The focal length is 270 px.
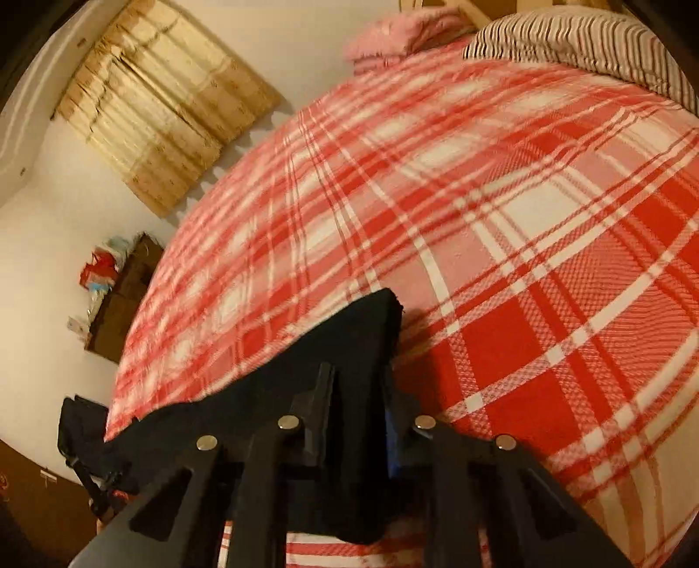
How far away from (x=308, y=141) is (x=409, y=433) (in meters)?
0.678

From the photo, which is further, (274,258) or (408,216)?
(274,258)

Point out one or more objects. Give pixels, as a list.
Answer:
- pants [363,341]

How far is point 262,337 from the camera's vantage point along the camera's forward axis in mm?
254

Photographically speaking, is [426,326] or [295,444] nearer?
[295,444]

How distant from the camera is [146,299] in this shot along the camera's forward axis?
81.9 centimetres

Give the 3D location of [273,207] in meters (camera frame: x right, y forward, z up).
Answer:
(-0.139, 0.440, 0.164)

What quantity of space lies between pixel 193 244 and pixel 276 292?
0.648m

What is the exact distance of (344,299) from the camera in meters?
0.194

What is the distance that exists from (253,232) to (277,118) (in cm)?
192.1

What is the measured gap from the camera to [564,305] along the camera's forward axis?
0.094 m

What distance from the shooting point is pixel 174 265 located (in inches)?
31.33

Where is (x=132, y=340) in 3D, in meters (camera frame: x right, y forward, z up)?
(-0.749, 0.676, -0.135)

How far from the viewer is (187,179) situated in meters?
1.827

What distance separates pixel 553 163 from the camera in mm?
137

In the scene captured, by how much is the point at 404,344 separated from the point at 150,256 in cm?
275.7

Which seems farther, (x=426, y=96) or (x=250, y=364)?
(x=426, y=96)

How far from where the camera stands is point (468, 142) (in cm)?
23.0
